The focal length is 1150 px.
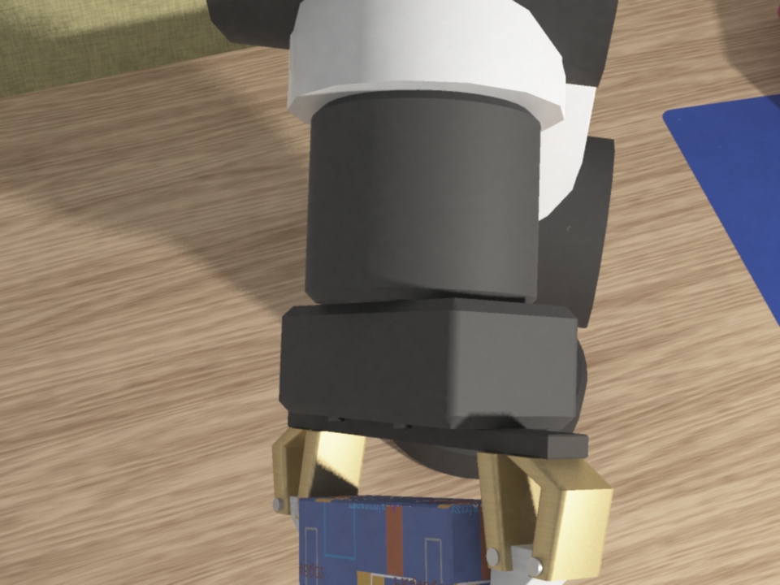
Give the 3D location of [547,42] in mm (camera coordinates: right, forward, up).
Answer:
(43, 316, 69)

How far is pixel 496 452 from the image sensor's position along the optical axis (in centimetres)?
29.3

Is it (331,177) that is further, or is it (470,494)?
(470,494)

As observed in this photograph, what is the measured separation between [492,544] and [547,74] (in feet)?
0.420

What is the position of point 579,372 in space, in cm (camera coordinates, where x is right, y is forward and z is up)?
(12.2, 73.7, -5.1)

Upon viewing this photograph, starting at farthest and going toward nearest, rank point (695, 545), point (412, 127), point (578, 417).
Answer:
point (578, 417) > point (695, 545) > point (412, 127)

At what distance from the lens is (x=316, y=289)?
0.320m

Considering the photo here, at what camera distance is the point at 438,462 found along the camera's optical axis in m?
0.717

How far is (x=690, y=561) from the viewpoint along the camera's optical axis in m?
0.690

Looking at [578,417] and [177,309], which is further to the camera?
[177,309]

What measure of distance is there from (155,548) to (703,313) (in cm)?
40.9

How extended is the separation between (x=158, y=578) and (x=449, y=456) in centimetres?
18.9

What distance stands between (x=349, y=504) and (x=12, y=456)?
1.517 ft

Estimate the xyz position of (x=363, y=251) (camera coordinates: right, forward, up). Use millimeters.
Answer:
(-7, 307, 11)

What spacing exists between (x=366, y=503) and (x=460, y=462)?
38.7cm

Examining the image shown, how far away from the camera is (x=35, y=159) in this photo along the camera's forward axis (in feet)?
2.992

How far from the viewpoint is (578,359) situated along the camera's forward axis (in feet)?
2.440

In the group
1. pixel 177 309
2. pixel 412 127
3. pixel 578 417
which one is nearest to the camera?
pixel 412 127

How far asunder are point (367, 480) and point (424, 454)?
0.040m

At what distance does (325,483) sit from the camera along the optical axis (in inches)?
14.36

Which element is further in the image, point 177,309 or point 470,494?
point 177,309

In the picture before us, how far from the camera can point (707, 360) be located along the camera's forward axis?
0.788m

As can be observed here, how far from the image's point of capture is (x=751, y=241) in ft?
2.823
